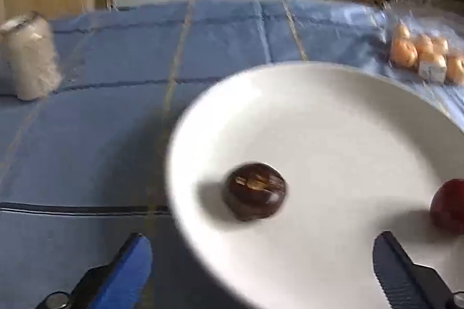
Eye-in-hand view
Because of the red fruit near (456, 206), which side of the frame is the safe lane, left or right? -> left
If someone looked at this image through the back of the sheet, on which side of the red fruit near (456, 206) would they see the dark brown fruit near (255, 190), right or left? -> right
